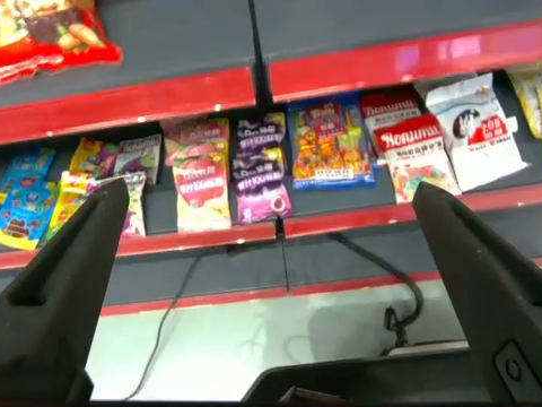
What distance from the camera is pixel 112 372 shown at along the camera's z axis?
42.75 inches

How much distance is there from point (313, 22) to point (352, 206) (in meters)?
0.41

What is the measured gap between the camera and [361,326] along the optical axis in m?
1.11

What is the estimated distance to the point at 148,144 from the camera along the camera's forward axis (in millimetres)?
833

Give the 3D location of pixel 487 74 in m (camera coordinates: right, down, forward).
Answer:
(0.433, -0.260, 0.777)

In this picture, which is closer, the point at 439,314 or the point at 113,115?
the point at 113,115

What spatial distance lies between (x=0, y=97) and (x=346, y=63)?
14.87 inches

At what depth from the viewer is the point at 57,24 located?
1.231ft

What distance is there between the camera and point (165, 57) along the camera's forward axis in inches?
15.50

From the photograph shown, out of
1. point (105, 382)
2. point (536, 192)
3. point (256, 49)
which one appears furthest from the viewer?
point (105, 382)

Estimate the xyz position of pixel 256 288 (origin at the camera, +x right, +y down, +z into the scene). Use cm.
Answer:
(-4.3, 25.3, 108.7)

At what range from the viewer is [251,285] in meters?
1.09

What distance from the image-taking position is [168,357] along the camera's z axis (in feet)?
3.60

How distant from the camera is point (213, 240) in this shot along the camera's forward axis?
0.76 meters

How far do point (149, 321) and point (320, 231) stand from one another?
68.0 cm

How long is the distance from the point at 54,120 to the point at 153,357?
0.90 metres
